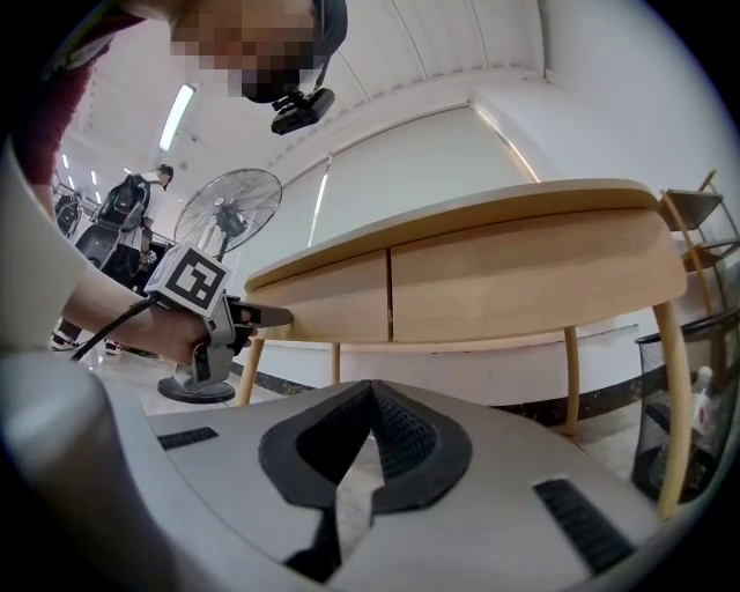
The distance from the camera to the spot at pixel column 232, row 285 is 7 feet.
The distance from the camera to the spot at pixel column 264, row 249 is 6 feet.
The distance from the camera to the spot at pixel column 398, row 201 is 4 feet.
The distance from the camera to the spot at pixel column 326, row 154 is 6 feet.
